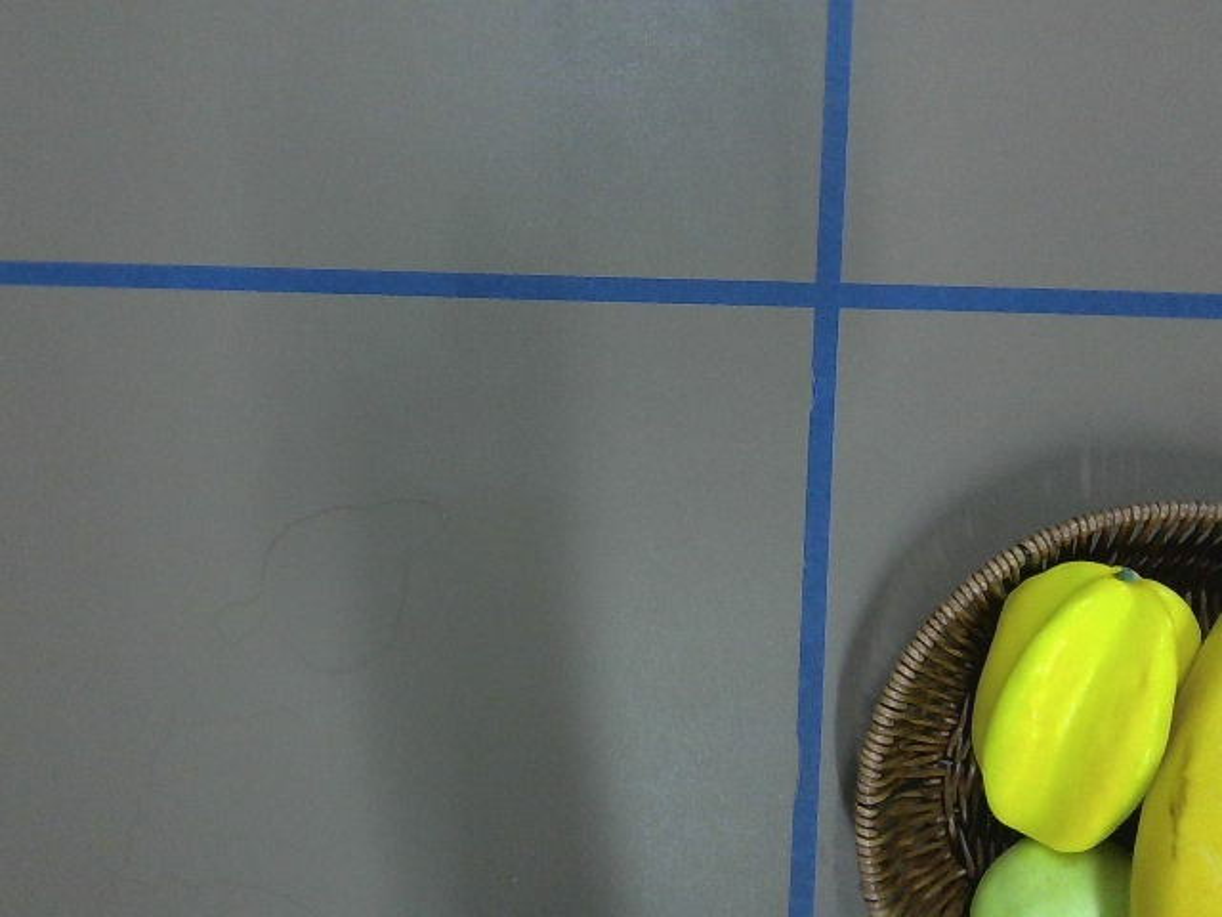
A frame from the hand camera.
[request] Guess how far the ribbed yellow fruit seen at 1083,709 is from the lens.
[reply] Roughly 28.7 centimetres from the viewpoint.
